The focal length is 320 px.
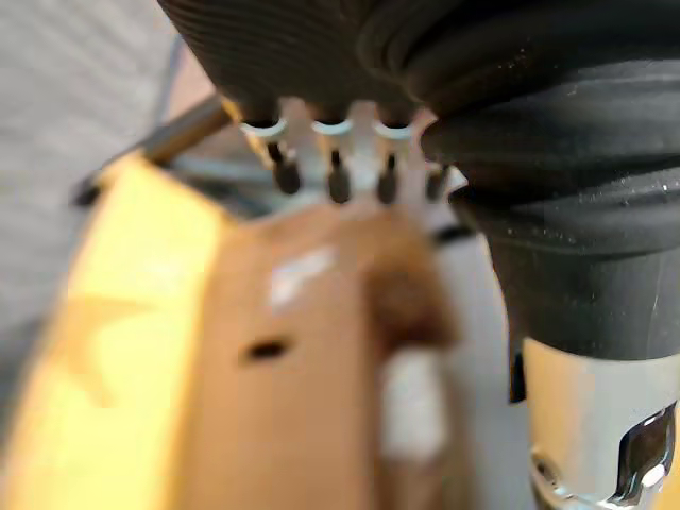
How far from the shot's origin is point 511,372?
8.6cm

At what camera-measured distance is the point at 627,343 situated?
6.0cm

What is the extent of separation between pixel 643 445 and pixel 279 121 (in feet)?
0.45

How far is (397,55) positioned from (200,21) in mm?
45

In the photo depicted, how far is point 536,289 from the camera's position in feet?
0.22

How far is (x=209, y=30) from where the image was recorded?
0.07 meters

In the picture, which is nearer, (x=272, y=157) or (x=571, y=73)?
(x=571, y=73)

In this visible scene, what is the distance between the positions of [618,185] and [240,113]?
10.0 cm

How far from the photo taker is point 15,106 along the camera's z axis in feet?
1.61

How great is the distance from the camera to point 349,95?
89mm

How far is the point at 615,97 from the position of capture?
4.6 cm

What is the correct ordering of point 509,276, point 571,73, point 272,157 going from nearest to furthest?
point 571,73
point 509,276
point 272,157

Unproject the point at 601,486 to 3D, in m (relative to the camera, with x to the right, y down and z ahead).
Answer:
(0.063, 0.055, 0.080)

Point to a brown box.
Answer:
(320,372)

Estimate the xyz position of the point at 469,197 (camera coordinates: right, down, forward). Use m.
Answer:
(0.026, -0.015, 0.071)

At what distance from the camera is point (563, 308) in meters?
0.06

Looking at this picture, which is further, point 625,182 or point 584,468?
point 584,468
